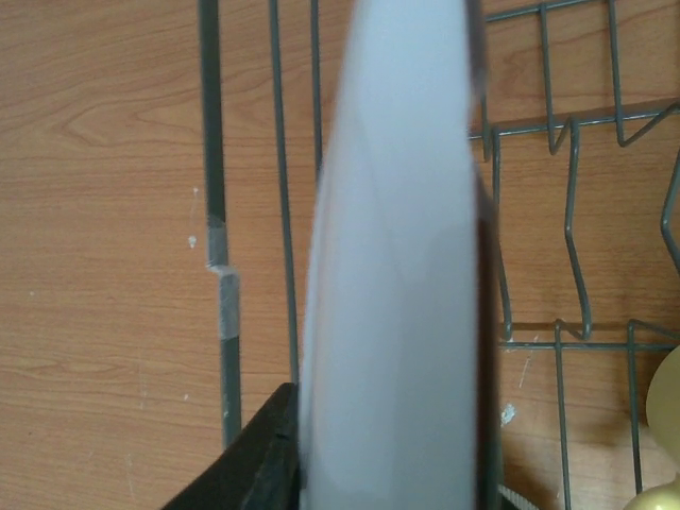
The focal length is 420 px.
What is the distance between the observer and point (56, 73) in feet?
1.033

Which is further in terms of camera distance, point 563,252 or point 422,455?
point 563,252

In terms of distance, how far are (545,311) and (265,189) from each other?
0.176 meters

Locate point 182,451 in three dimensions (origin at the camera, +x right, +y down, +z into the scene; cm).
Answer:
(-10.8, 13.6, 28.8)

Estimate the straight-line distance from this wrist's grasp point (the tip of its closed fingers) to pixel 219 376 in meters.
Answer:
0.204

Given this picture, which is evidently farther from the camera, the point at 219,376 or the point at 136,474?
the point at 136,474

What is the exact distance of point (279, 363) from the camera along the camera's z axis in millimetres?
262

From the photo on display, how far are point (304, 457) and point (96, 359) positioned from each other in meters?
0.303

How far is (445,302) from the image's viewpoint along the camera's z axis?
60 millimetres

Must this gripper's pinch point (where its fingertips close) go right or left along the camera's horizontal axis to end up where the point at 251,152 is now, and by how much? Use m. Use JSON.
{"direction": "left", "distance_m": 0.056}

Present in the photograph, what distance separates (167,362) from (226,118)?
0.172m

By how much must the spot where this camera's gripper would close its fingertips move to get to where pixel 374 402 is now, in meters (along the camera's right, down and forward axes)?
(0.004, -0.014, -0.036)

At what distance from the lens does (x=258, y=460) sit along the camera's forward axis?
6.0 cm

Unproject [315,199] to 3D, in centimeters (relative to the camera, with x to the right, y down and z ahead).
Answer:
(-1.3, -3.4, 25.2)

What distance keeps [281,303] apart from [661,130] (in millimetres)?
219

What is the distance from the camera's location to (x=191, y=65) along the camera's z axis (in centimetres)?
27.7

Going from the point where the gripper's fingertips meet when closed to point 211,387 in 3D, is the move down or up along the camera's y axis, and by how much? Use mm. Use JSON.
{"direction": "down", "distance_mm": 53}

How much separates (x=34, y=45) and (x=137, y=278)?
0.205m

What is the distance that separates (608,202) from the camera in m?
0.203

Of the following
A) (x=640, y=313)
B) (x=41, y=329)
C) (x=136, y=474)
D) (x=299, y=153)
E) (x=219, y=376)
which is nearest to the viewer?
(x=640, y=313)

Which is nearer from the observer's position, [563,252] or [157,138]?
[563,252]

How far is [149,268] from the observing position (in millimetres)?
293

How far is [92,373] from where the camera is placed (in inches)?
12.29

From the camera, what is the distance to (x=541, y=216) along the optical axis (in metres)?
0.213

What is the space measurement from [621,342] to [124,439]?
32.7 cm

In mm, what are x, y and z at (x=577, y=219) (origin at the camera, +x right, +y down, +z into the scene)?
(121, -19, 208)

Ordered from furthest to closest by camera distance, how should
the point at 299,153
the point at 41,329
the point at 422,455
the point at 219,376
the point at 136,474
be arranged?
the point at 41,329
the point at 136,474
the point at 219,376
the point at 299,153
the point at 422,455
